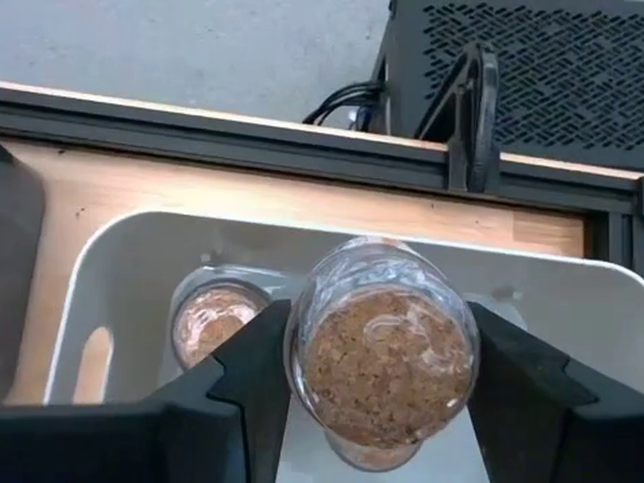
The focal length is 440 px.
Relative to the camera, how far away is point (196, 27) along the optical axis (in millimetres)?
1160

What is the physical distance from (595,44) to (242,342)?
0.671m

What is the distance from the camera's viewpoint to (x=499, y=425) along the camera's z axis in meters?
0.079

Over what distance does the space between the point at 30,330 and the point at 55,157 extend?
0.281 ft

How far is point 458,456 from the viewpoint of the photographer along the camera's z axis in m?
0.201

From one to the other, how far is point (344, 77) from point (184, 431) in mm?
1203

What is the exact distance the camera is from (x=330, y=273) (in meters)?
0.096

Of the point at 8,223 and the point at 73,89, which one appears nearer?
the point at 8,223

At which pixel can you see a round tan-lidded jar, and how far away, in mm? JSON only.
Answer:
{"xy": [383, 356], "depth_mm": 81}

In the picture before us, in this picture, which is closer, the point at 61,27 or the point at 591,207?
the point at 591,207

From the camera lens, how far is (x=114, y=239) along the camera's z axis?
0.452 ft

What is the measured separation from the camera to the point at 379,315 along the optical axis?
0.082 metres

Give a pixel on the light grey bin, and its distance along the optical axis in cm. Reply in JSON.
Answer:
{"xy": [146, 255], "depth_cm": 15.0}

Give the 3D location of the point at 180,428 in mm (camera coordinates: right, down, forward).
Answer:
(-13, 18, 41)

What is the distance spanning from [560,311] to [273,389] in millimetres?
153

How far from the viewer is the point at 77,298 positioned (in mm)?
132

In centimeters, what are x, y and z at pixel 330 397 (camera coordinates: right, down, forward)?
(0.2, 2.9, 8.1)

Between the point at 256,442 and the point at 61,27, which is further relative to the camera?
the point at 61,27

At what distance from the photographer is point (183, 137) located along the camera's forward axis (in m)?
0.210
